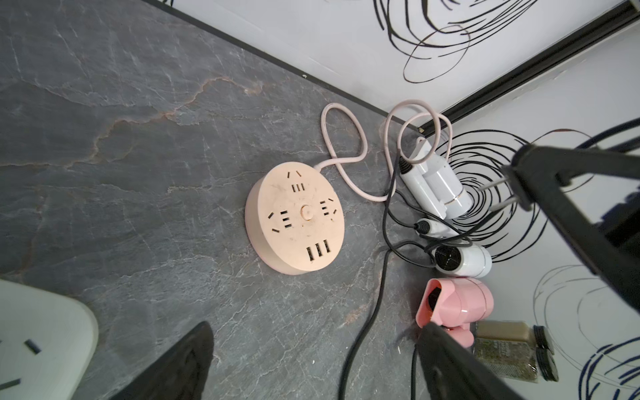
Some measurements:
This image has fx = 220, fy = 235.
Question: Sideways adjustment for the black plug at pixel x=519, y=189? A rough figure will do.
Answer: Close to 5 in right.

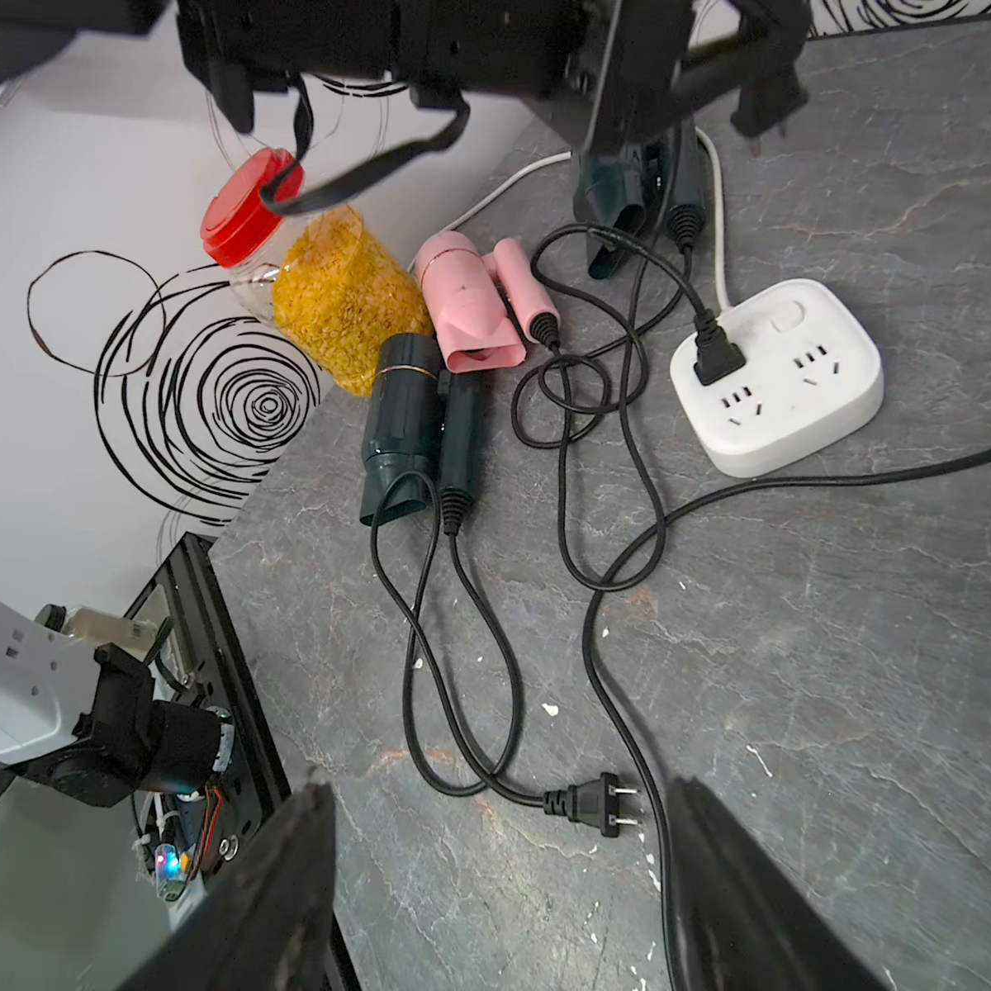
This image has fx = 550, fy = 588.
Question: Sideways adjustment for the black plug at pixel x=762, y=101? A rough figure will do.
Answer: Close to 4 in right.

